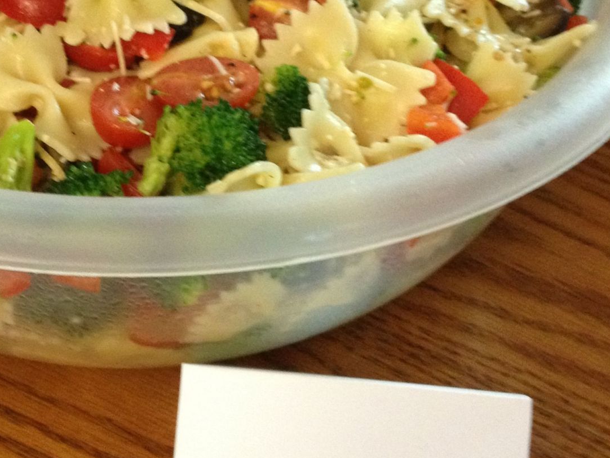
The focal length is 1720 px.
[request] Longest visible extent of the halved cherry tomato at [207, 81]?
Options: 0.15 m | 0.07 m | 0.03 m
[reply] 0.03 m
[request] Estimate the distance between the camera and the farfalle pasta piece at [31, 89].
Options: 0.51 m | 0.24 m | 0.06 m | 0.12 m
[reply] 0.51 m
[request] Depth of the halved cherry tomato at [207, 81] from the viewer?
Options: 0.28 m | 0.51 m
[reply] 0.51 m
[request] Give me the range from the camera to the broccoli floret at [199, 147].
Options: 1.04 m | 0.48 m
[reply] 0.48 m
